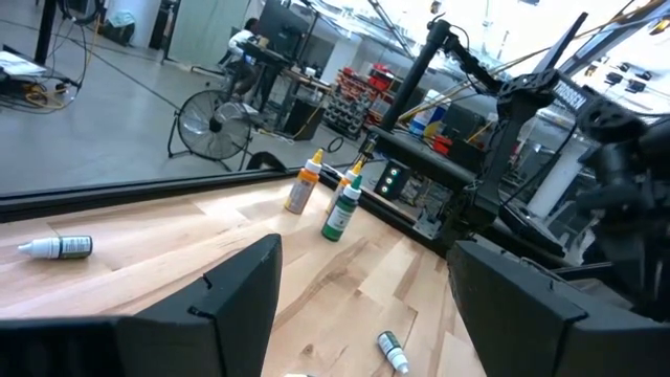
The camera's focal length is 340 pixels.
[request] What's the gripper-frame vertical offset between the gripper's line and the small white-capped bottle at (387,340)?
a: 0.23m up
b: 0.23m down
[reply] b
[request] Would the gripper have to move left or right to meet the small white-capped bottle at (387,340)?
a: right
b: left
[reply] a
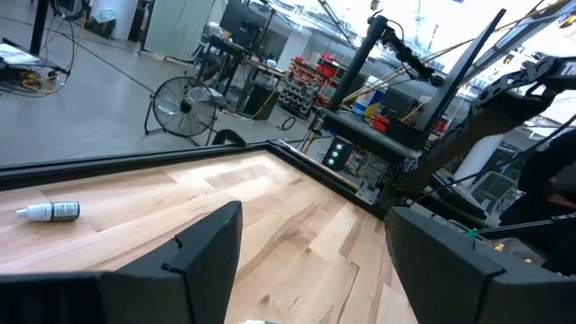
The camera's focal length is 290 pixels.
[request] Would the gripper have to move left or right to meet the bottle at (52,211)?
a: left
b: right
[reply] a
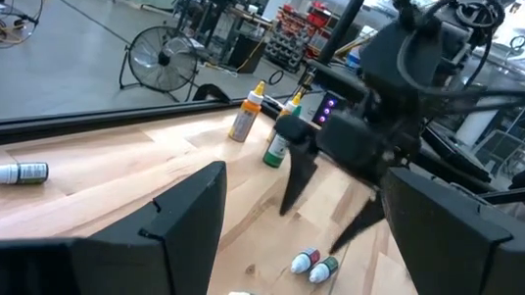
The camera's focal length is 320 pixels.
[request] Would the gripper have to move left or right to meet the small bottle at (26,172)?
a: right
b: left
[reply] b
